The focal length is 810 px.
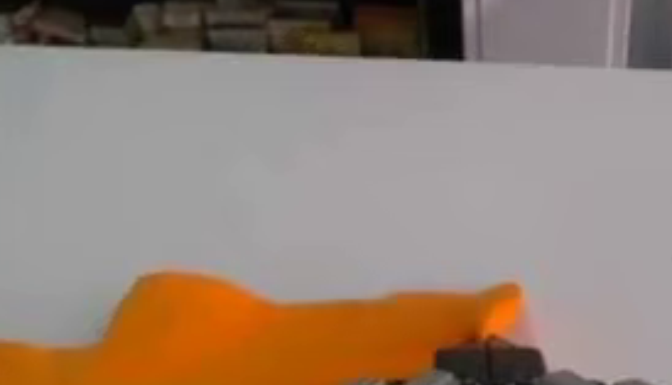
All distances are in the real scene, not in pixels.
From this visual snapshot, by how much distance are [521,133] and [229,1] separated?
159.8 centimetres

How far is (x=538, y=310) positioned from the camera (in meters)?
0.293

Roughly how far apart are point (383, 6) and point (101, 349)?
1558 mm

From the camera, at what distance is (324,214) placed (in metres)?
0.355

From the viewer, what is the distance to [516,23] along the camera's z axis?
140.6 centimetres

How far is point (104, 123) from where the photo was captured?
17.48 inches

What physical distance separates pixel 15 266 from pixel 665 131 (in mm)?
297

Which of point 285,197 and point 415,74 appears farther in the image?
point 415,74

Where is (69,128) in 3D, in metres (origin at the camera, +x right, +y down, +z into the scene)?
(-0.138, -0.034, 0.444)

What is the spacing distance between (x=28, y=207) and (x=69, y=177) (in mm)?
24

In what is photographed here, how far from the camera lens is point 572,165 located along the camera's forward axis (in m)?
0.356

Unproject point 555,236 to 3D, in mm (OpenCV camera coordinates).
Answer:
(91, 18, 323)

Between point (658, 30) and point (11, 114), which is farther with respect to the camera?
point (658, 30)

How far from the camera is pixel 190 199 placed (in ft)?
1.241

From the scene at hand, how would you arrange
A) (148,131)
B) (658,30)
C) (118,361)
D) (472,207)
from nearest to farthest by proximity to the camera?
(118,361)
(472,207)
(148,131)
(658,30)

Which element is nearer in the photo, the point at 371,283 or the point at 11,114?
the point at 371,283

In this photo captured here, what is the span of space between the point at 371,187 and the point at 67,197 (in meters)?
0.143

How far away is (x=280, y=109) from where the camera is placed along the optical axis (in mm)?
431

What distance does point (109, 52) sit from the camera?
0.513m

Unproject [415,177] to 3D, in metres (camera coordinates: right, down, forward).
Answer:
(0.037, -0.007, 0.367)

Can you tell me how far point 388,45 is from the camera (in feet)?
5.639

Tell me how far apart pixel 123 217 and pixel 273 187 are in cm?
6.7

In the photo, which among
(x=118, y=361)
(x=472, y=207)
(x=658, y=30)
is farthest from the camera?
(x=658, y=30)
